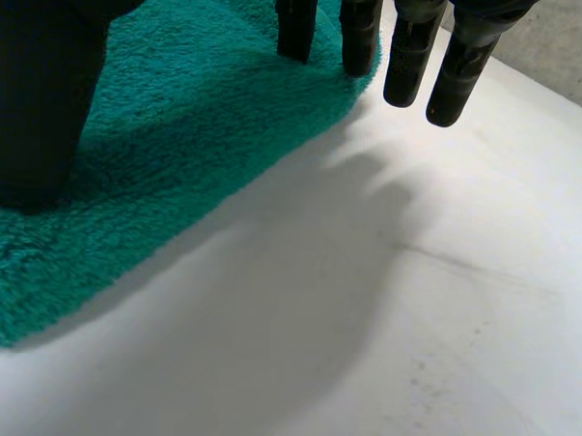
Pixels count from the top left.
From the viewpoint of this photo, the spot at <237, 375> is 105 mm away.
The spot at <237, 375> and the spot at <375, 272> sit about 64 mm from each other.
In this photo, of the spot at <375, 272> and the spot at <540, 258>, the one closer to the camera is the spot at <375, 272>.
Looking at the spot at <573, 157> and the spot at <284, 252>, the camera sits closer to the spot at <284, 252>.
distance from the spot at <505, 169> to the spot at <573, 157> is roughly 120 mm
